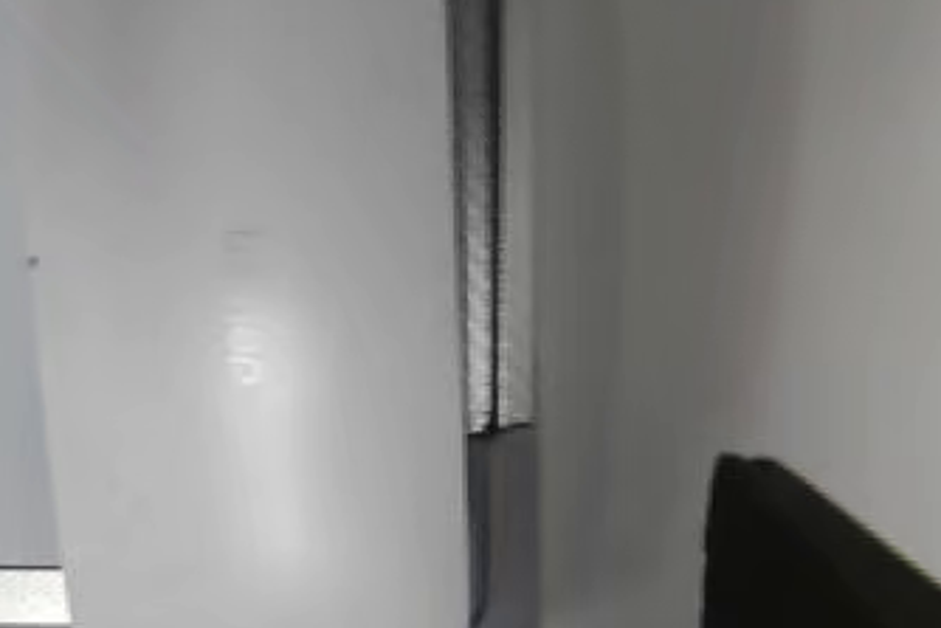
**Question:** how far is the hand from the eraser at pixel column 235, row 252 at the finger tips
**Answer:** around 9.5 cm

